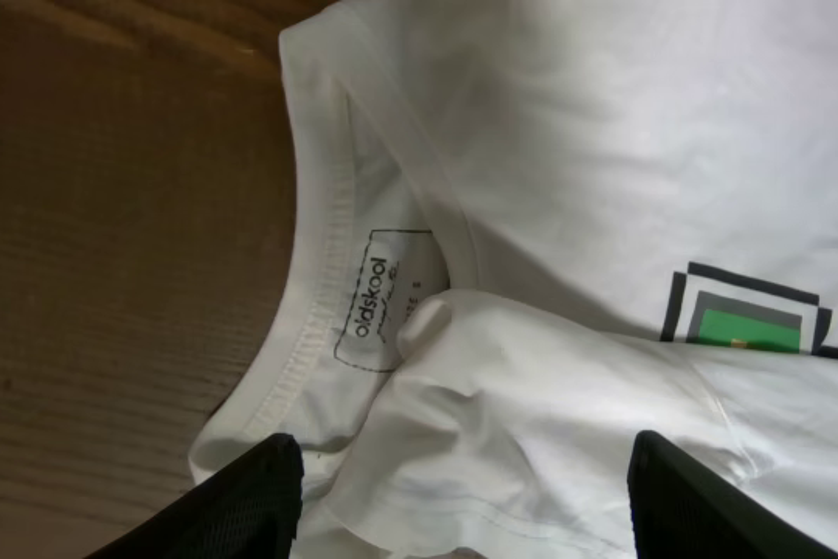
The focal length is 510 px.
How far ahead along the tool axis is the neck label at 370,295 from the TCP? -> about 0.111m
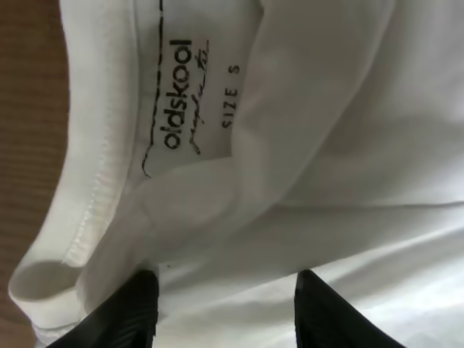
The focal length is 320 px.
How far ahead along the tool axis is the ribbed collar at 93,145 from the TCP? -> about 0.025m
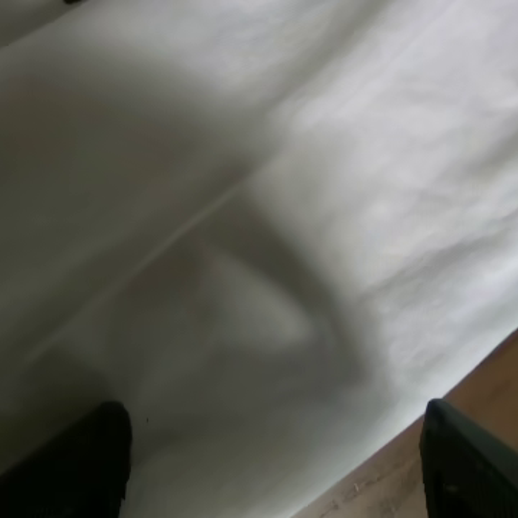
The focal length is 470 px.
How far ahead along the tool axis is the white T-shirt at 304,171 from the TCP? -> about 0.036m
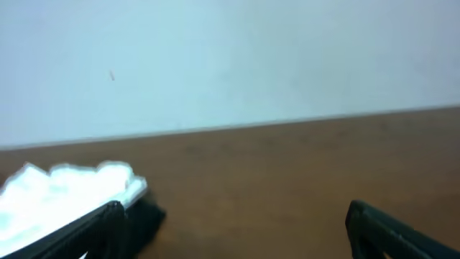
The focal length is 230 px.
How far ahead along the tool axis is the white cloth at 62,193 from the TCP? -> about 0.174m
